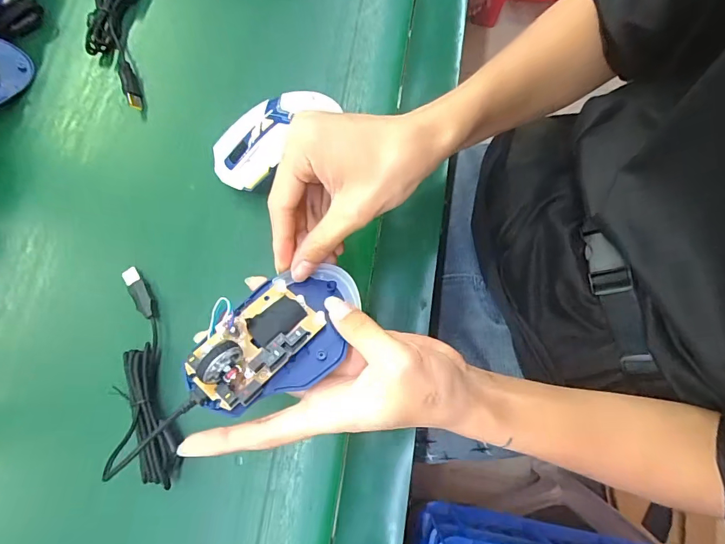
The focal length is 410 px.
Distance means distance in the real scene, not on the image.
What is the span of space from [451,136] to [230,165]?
191 mm

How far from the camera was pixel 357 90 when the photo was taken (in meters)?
0.390

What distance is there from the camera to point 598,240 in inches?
13.21

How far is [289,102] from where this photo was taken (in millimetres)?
360

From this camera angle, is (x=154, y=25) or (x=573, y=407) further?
(x=154, y=25)

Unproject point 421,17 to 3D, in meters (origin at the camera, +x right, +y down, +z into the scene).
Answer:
(0.058, -0.253, 0.412)

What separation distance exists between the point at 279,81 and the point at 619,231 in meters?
0.331

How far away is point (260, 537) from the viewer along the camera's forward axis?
0.300m

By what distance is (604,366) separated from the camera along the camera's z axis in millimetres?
347

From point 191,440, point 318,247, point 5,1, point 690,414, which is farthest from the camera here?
point 5,1

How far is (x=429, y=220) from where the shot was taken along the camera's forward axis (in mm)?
368

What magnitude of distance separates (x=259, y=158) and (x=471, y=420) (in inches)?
10.02

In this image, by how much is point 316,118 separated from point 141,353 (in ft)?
0.738

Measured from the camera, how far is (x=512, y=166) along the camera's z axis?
427 millimetres

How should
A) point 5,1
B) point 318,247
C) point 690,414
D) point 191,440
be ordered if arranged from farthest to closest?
point 5,1 → point 690,414 → point 318,247 → point 191,440

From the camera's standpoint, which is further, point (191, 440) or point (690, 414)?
point (690, 414)

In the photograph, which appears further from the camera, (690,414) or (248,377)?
(690,414)

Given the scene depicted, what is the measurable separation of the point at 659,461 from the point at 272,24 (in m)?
0.488

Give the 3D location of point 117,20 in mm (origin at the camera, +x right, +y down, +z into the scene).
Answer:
(-240, -246, 407)

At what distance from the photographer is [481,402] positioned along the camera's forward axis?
0.253m

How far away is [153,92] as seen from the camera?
0.406 m

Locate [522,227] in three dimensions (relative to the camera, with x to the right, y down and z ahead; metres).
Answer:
(0.152, -0.043, 0.393)

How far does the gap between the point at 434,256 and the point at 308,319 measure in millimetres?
141
